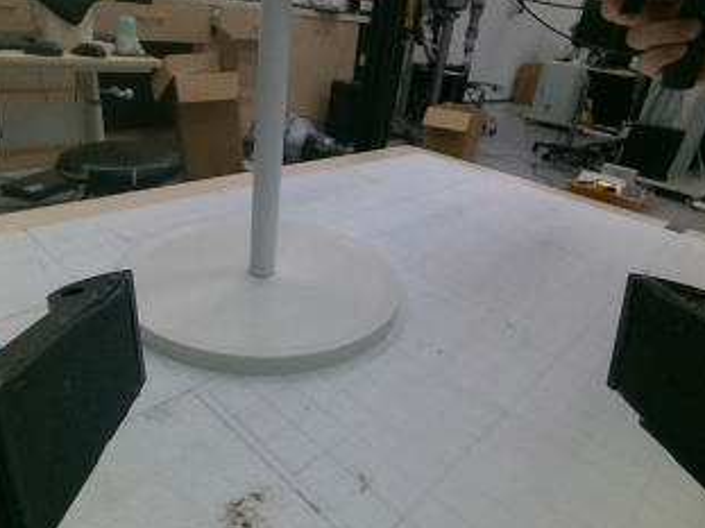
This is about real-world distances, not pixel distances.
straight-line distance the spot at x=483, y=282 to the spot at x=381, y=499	251 mm
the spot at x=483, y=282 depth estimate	433 mm
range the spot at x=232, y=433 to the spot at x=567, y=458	173 mm
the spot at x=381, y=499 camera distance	221 mm
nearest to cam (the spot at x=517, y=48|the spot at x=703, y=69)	the spot at x=703, y=69
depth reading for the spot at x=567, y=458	259 mm
